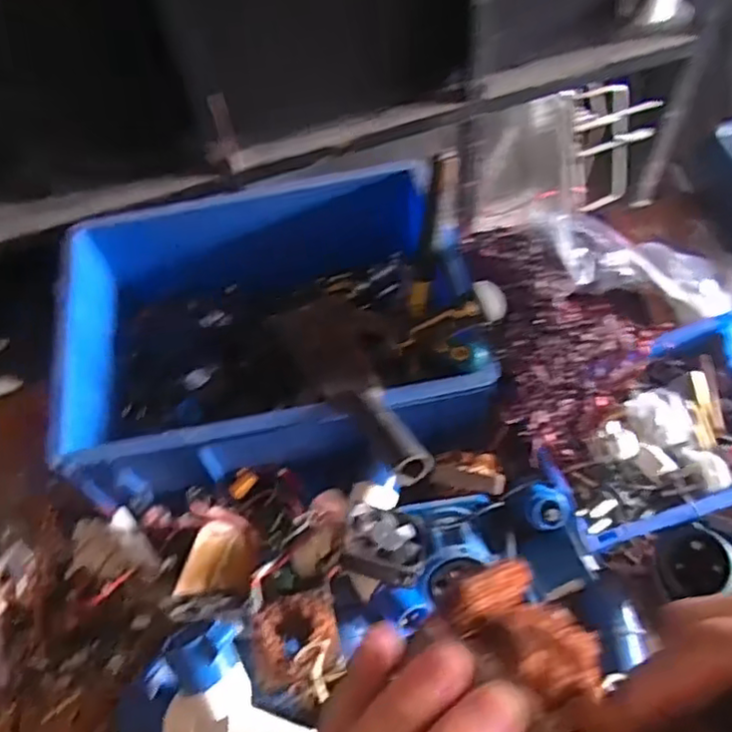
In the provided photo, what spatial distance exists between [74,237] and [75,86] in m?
0.19

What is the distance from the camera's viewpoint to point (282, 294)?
99.1 centimetres

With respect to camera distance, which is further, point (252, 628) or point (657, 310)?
point (657, 310)

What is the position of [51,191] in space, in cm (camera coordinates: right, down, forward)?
(-41.8, -23.1, 86.4)

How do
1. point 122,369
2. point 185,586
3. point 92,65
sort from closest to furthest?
1. point 185,586
2. point 92,65
3. point 122,369

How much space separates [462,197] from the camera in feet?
3.66

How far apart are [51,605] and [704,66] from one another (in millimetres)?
1241

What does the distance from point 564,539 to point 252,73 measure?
705 mm

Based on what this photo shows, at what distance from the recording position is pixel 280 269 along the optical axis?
3.225 ft

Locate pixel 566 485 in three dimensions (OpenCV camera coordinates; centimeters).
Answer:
(22.6, 13.4, 73.0)

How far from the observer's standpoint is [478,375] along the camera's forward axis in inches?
26.99

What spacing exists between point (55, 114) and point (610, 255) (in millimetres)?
728

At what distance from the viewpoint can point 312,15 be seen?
0.85 meters

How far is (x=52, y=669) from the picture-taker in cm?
73.4

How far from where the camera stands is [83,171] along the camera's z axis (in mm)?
864

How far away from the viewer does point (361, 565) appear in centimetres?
65.7

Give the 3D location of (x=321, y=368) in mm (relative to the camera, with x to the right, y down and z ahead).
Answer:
(-52, 3, 758)

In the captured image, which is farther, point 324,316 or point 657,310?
point 657,310

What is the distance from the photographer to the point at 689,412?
779 millimetres

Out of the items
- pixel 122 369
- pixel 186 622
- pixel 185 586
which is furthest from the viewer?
pixel 122 369

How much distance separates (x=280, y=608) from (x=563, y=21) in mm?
934

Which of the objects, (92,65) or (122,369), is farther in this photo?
(122,369)

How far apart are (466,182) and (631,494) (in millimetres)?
584
